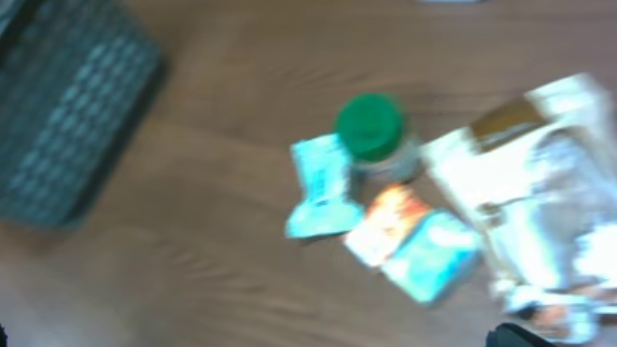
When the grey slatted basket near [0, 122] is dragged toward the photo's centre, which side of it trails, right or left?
left
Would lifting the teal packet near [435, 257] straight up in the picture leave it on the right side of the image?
yes
